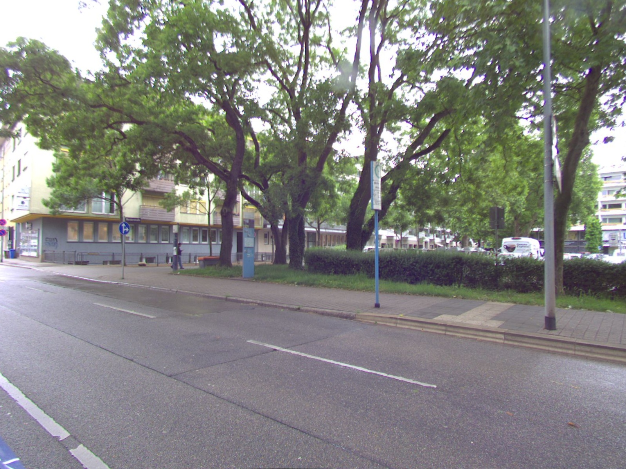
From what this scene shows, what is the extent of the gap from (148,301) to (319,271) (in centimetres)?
811

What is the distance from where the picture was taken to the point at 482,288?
1316 centimetres

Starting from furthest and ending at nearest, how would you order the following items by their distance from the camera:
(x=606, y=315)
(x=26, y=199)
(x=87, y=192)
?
1. (x=26, y=199)
2. (x=87, y=192)
3. (x=606, y=315)

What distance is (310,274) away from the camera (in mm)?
17647

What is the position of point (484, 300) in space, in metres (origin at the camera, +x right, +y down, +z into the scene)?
(4.40, 1.65, 10.39)

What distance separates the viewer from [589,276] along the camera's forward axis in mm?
11643

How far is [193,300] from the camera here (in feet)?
37.0

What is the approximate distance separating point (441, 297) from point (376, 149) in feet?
35.8

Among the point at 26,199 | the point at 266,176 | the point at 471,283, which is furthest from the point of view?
the point at 26,199

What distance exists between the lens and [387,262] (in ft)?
50.0

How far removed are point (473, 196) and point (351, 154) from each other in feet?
31.2

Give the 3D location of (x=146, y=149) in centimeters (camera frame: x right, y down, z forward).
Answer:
(-865, -431, 1974)

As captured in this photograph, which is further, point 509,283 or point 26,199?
point 26,199

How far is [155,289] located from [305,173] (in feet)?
27.5

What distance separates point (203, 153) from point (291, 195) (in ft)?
24.8

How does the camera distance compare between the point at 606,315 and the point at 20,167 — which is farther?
the point at 20,167

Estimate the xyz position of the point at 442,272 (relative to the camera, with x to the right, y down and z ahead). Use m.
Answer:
(4.51, 1.29, 13.96)

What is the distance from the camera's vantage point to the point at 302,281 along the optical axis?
47.6ft

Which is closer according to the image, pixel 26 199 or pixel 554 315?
pixel 554 315

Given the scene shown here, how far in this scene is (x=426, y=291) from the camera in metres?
11.5

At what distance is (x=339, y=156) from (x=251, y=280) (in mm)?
9928

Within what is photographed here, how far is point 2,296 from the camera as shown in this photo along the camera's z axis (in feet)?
35.9

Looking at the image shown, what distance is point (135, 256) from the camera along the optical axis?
3024 cm
